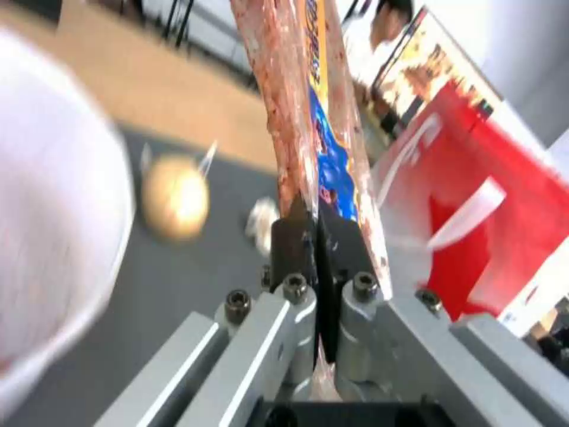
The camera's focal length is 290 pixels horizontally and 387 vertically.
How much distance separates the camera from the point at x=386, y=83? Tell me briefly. Maybe 1463mm.
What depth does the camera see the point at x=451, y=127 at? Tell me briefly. Estimated at 354mm.
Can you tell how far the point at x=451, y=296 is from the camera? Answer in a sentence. Its depth is about 366mm.
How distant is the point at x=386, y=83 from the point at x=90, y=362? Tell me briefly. Roughly 1532mm in a straight line.
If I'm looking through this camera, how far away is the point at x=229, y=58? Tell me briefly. Close to 2986mm.
